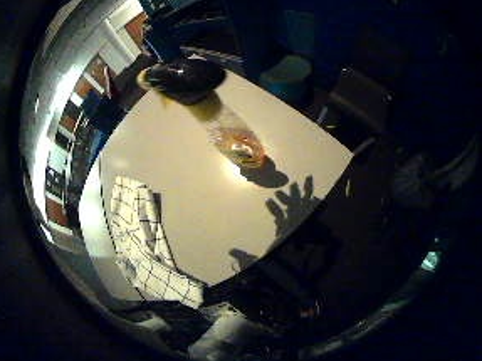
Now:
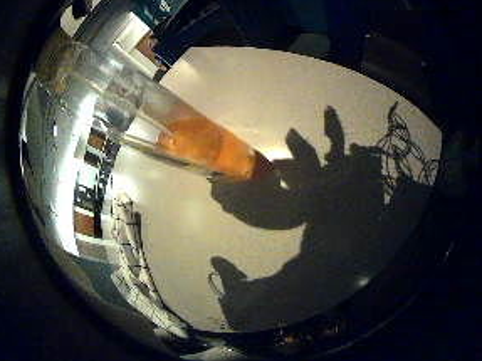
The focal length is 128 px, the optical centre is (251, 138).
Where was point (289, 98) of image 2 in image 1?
[279, 131]
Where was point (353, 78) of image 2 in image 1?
[311, 125]
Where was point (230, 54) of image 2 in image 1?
[242, 86]
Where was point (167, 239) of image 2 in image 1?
[200, 208]
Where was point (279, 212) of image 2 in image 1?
[273, 180]
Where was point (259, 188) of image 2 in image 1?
[264, 171]
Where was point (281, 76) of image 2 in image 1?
[276, 117]
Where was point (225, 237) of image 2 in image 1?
[248, 195]
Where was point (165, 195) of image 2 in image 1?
[198, 179]
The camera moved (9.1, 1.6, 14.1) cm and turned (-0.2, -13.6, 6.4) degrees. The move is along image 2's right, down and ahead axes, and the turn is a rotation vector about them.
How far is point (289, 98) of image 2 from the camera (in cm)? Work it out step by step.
Match in image 1: (279, 131)
Lens distortion: small
Corrected for the turn = (279, 131) rotated by (0.2, 13.6, -6.4) degrees = (312, 125)
Disparity in y = 125 - 98 = 27 px
Pixels from centre = 125 - 138 = -13 px
Depth = (focal length × move down - pixels from centre × move ahead) / disparity = (128 × 1.6 - (-13) × 14.1) / 27 = (204.8 - (-183.3)) / 27 = 388.1 / 27 = 14.4 cm
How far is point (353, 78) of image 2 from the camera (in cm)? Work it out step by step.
Match in image 1: (311, 125)
Lens distortion: too large to triangulate
Depth by eye ≈ 10.8 cm
